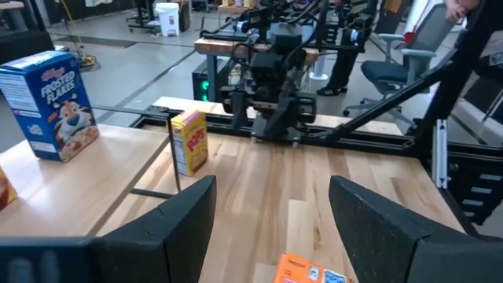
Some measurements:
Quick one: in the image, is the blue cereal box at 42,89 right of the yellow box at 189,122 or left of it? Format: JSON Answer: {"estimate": "left"}
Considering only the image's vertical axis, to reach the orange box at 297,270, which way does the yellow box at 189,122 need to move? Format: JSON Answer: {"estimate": "down"}
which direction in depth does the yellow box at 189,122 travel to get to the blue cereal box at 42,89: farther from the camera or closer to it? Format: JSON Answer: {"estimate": "closer"}
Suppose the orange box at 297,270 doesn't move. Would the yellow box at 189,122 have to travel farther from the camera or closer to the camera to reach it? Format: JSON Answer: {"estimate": "closer"}
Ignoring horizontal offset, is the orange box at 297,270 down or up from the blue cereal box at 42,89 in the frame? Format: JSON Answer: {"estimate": "down"}
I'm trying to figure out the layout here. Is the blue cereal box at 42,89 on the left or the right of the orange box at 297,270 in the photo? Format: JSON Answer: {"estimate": "left"}
